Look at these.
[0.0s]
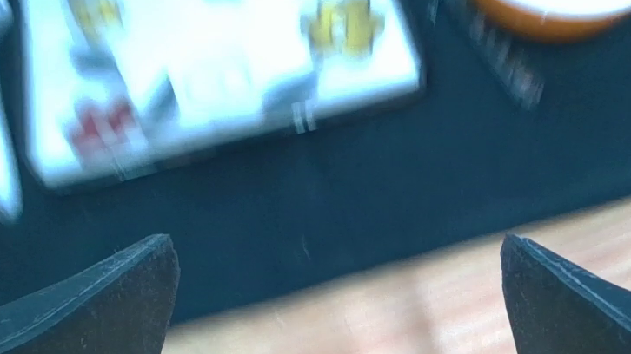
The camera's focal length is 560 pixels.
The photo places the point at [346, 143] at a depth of 0.292 m.
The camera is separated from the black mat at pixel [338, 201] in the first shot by 0.277 m.
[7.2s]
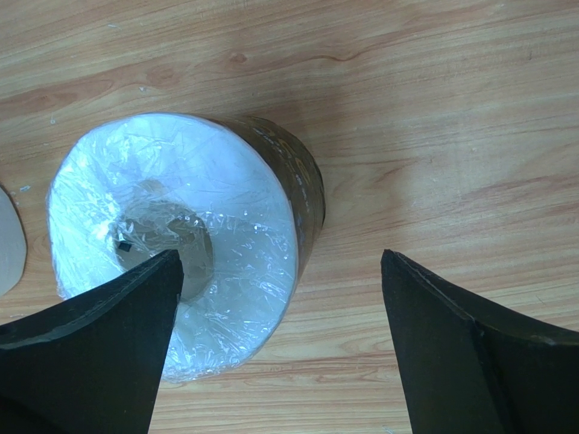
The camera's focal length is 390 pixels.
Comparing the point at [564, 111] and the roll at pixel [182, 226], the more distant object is the point at [564, 111].
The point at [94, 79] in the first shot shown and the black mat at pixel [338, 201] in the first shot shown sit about 0.152 m from each other.
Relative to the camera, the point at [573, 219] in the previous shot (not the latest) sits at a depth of 0.276 m.
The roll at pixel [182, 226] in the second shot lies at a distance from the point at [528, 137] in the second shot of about 0.182 m.
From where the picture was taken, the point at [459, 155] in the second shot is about 0.212 m away.
